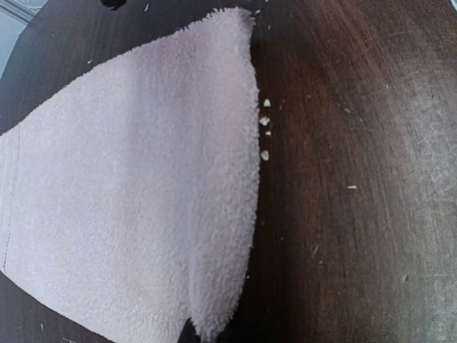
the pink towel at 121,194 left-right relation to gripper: Left.
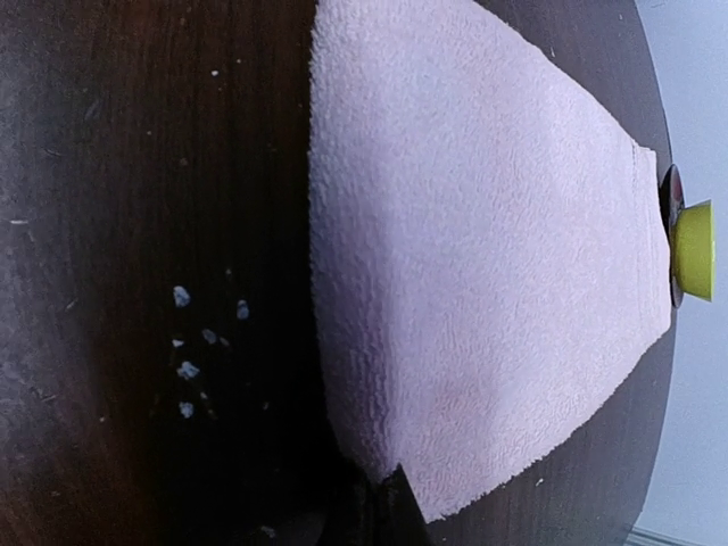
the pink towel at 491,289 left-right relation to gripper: Right.
